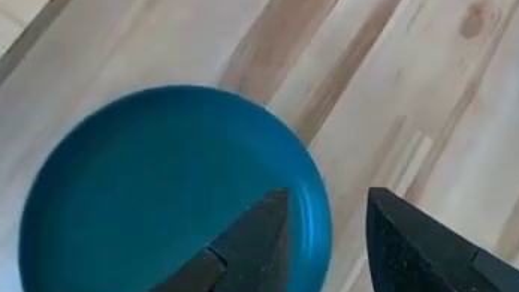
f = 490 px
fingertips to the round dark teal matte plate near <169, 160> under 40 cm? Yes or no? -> Yes
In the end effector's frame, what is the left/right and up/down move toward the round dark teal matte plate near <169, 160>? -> 9.4 cm left / 8.2 cm down
